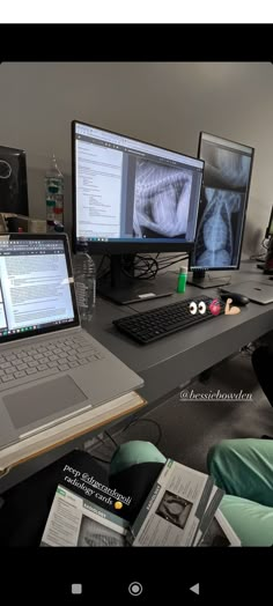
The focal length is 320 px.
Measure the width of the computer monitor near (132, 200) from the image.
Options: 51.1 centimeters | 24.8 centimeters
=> 51.1 centimeters
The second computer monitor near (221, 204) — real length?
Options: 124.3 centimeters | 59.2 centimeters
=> 59.2 centimeters
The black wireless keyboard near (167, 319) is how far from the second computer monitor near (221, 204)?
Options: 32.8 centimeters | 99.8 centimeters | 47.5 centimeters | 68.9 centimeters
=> 68.9 centimeters
